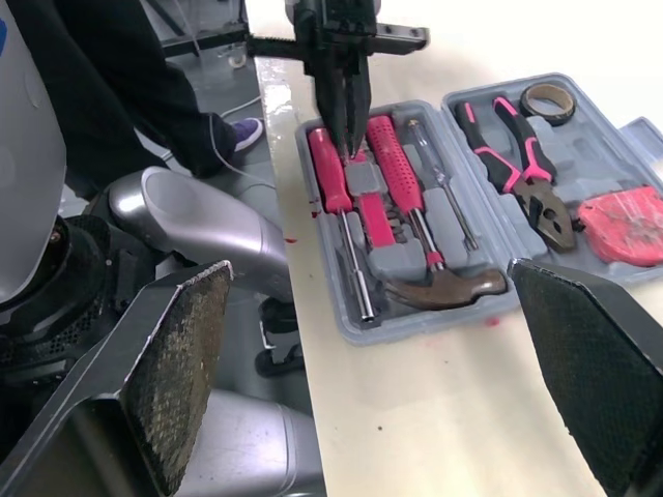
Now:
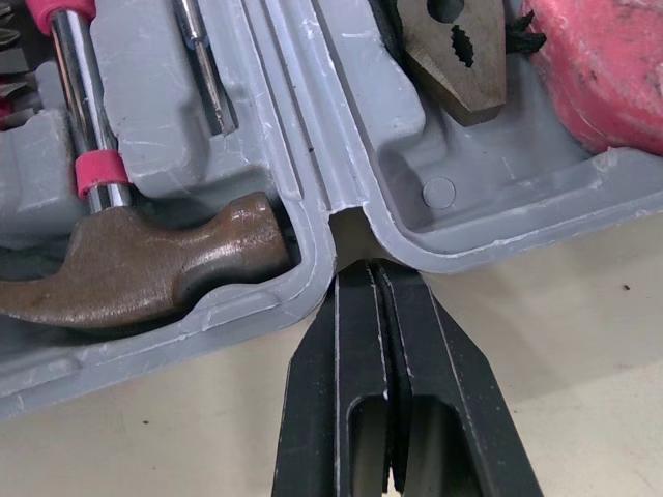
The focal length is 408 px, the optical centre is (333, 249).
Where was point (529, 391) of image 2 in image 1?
hidden
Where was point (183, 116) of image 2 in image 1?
[463, 243]
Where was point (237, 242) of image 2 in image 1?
[490, 282]
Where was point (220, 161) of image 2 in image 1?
[474, 259]
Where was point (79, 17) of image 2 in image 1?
[418, 210]
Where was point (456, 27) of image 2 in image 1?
[554, 221]
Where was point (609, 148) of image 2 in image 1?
[613, 261]
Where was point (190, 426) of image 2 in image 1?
[464, 354]
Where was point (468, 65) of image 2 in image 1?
[560, 233]
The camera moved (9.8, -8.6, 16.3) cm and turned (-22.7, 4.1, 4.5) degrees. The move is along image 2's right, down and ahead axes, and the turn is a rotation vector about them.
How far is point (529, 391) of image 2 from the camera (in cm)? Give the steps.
In image 1: hidden, so can't triangulate
Depth by eye: about 9.5 cm
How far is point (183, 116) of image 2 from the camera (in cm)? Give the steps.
In image 1: (463, 243)
Lens distortion: small
Without the rotation = (463, 243) rotated by (22.7, -4.1, -4.5) degrees = (434, 63)
Disparity in x = 434 - 183 = 251 px
Pixels from centre = 434 - 333 = 101 px
Depth = (focal length * move right - pixels from centre * move ahead) / disparity = (408 * 9.8 - 101 * 16.3) / 251 = (3998.4 - 1646.3) / 251 = 2352.1 / 251 = 9.4 cm
